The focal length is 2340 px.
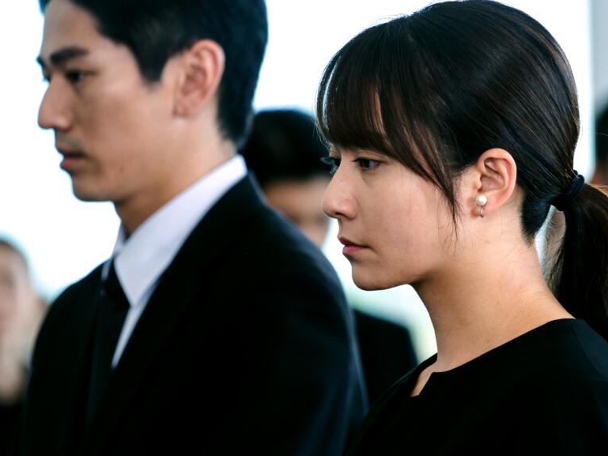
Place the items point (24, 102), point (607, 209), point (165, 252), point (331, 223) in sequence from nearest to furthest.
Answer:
point (607, 209) < point (165, 252) < point (331, 223) < point (24, 102)

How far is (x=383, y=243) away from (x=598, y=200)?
0.95 feet

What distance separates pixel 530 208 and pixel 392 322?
3.00 metres

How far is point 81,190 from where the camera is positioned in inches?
128

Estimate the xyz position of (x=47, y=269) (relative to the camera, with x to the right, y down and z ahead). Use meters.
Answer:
(-1.04, 0.17, 9.54)

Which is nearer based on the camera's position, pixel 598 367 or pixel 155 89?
pixel 598 367

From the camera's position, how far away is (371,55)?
7.57ft

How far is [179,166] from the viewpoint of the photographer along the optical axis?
10.7 feet

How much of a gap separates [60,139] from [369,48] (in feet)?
3.36

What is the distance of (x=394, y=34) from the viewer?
231 cm

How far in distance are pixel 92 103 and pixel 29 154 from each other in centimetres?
635

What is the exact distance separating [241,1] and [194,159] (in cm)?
25

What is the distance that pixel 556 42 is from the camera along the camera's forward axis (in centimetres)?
231

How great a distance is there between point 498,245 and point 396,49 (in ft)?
0.71

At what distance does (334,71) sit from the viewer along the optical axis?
7.84 feet

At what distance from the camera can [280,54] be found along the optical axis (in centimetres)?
742

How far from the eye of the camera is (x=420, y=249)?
223cm

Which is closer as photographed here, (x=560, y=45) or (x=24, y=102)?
(x=560, y=45)

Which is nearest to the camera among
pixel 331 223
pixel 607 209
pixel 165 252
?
pixel 607 209

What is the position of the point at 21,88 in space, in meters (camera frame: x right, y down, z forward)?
(-1.18, -0.58, 9.78)

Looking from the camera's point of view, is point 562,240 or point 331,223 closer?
point 562,240

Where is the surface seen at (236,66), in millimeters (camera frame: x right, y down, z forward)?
(-97, -234, 3389)

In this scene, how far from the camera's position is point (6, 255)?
708cm
